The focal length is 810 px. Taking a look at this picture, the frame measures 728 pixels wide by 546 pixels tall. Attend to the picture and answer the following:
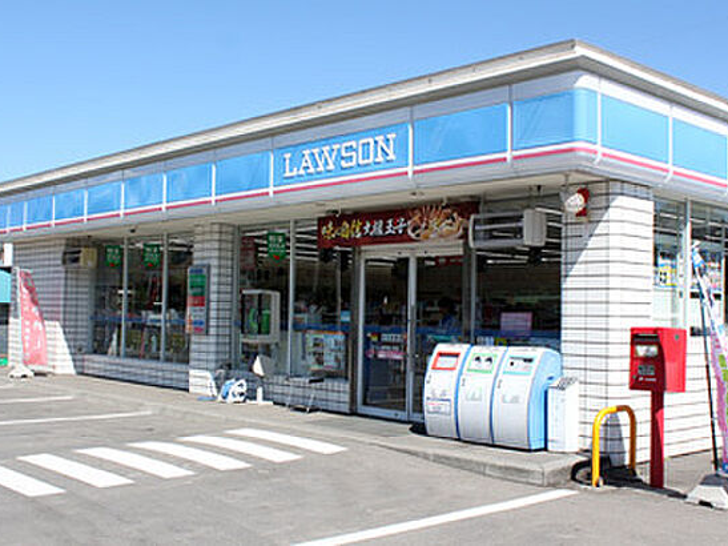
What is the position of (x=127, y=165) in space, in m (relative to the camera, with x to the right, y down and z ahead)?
(-4.58, -2.07, 15.64)

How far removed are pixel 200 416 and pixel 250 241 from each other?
3.60m

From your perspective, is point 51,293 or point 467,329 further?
point 51,293

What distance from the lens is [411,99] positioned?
10.3 m

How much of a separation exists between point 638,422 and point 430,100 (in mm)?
4635

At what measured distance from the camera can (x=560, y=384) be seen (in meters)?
9.31

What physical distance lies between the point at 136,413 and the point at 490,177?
7621mm

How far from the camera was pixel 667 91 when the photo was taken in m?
9.68

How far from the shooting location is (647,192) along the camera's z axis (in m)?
9.79

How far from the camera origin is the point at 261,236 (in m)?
14.7

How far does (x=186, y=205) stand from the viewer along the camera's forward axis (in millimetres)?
14015

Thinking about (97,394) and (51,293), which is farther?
(51,293)

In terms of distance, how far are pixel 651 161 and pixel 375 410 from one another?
18.0 ft

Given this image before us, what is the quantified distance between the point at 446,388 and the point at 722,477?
3.39 metres

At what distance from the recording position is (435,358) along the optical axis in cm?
1045

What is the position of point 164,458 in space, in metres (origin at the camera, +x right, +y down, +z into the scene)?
(-2.34, 2.17, 9.48)

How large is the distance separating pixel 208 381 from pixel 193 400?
22.4 inches

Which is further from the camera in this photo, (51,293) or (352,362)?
(51,293)

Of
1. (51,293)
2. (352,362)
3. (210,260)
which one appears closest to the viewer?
(352,362)

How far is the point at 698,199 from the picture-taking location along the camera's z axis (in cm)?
1077

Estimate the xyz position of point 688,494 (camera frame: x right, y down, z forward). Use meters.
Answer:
(3.18, 2.17, 7.90)

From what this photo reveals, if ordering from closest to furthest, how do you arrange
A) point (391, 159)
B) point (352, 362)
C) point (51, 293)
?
point (391, 159)
point (352, 362)
point (51, 293)

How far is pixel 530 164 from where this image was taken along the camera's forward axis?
29.8 feet
